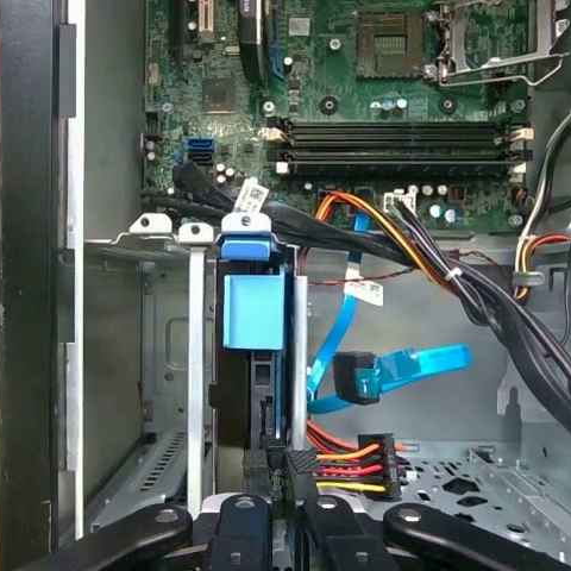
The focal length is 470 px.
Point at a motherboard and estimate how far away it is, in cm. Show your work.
Position in the image: (314, 98)
Endpoints: (147, 114), (527, 117)
Span in the image = √((527 − 147)² + (117 − 114)²) = 380 px
Real span ≈ 24.0 cm
Depth = focal length × real span ÷ span in the image = 470 × 24.0 ÷ 380 = 29.7 cm
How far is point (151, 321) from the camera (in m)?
0.328
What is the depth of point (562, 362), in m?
0.211
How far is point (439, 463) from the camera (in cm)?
30.4
